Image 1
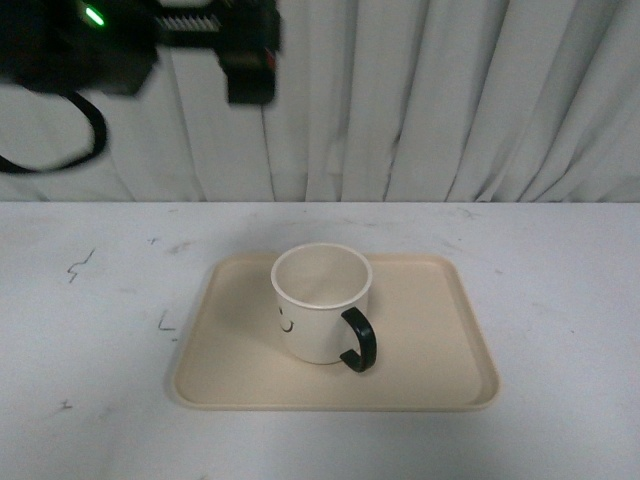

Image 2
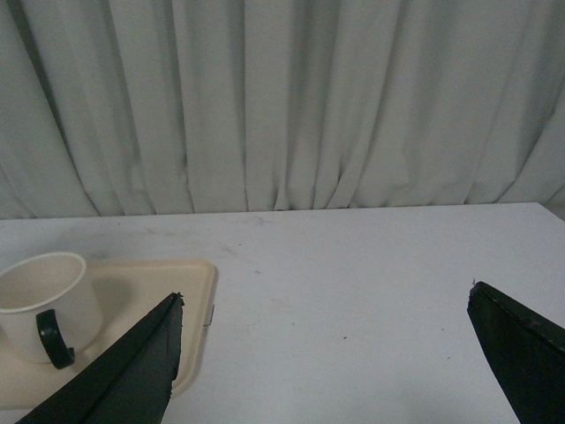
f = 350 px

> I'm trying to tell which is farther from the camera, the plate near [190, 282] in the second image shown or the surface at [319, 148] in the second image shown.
surface at [319, 148] in the second image shown
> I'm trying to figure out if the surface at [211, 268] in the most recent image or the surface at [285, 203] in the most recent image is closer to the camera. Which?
surface at [211, 268] in the most recent image
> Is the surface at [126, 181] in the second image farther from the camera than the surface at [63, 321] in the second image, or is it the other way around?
surface at [126, 181] in the second image
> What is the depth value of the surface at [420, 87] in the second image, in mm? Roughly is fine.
533
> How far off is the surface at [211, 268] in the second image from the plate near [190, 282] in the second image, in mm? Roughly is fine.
36
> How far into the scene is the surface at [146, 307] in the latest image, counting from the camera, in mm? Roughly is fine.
455
